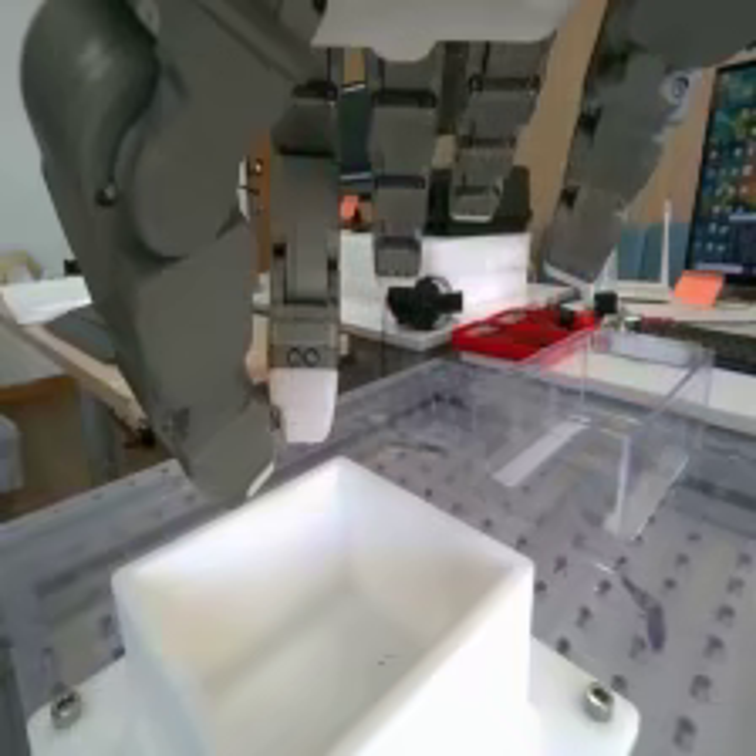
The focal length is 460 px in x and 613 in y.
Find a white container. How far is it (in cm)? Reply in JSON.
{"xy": [335, 609], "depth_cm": 21.2}
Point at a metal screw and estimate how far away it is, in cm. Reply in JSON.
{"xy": [595, 703], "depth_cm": 17.6}
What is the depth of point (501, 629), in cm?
15.1
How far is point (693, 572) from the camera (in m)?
0.256
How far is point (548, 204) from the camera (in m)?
2.933
